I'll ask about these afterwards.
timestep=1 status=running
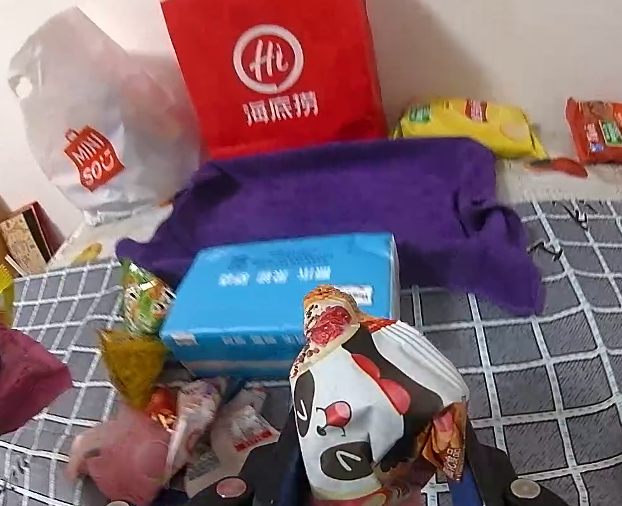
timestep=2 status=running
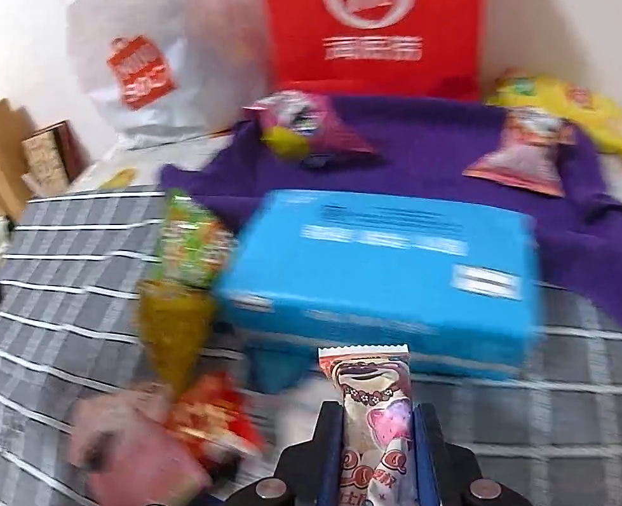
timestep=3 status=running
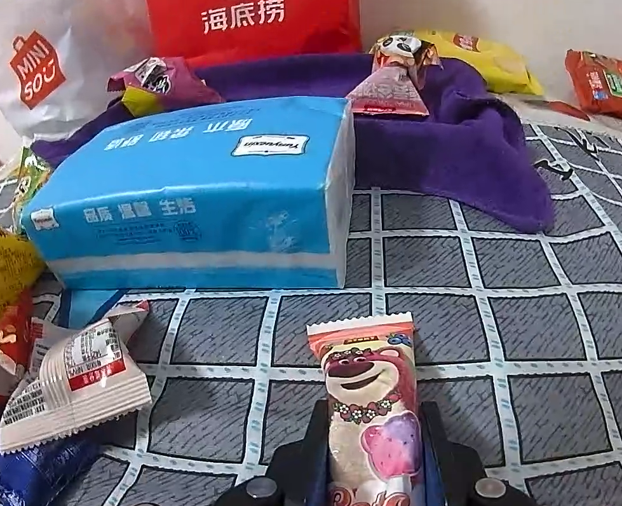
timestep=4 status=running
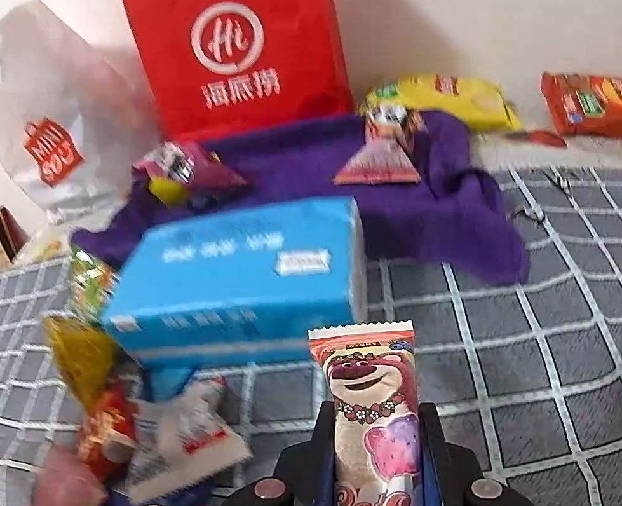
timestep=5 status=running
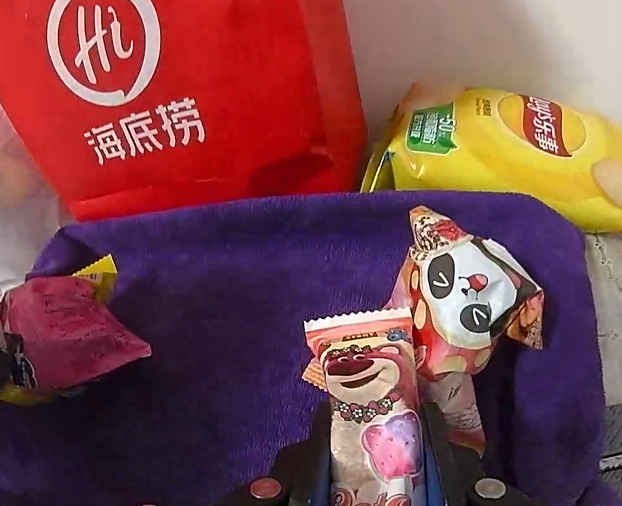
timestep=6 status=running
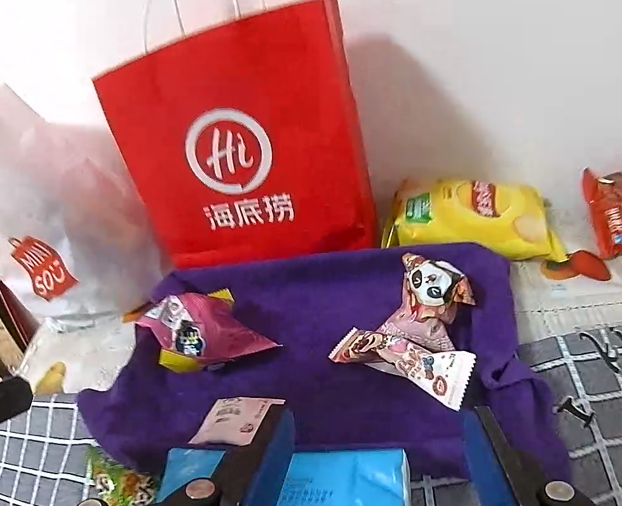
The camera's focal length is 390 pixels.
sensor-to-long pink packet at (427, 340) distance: 27.8 cm
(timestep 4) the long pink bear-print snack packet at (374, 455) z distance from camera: 8.6 cm
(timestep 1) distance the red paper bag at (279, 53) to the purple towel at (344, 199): 19.0 cm
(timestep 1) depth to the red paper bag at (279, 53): 40.8 cm
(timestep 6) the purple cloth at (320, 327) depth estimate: 35.2 cm
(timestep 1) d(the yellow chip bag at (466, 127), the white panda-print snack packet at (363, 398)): 43.1 cm
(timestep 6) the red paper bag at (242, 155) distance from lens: 34.5 cm
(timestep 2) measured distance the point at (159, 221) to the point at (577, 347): 34.7 cm
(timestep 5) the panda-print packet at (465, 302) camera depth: 11.8 cm
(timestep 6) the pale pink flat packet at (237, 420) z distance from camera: 25.6 cm
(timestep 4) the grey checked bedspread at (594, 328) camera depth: 18.2 cm
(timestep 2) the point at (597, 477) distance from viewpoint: 13.3 cm
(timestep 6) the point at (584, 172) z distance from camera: 39.8 cm
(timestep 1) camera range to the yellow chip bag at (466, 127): 43.1 cm
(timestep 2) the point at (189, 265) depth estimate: 23.8 cm
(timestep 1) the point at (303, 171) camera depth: 47.8 cm
